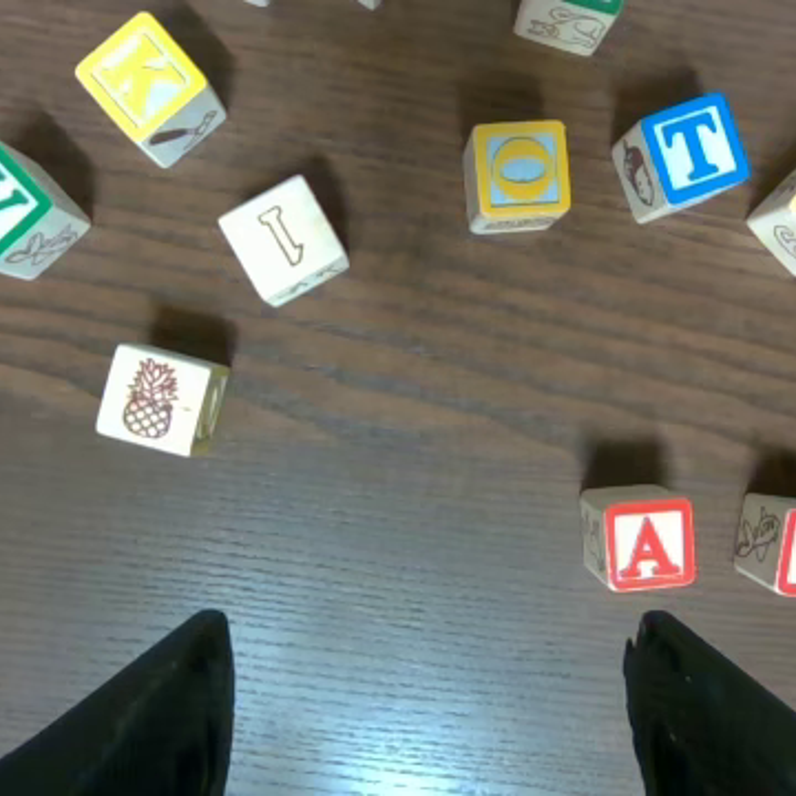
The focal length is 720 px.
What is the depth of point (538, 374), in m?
0.262
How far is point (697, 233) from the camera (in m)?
0.264
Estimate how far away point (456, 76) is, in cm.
25.6
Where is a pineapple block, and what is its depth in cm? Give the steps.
Position in the image: (162, 399)
Opposite edges: (150, 445), (174, 353)
Size in pixels = sqrt((174 - 150)^2 + (445 - 353)^2) = 95 px
Actual size: about 3.0 cm
Distance from the camera = focal length * actual size / size in pixels = 720 * 3.0 / 95 = 22.7 cm
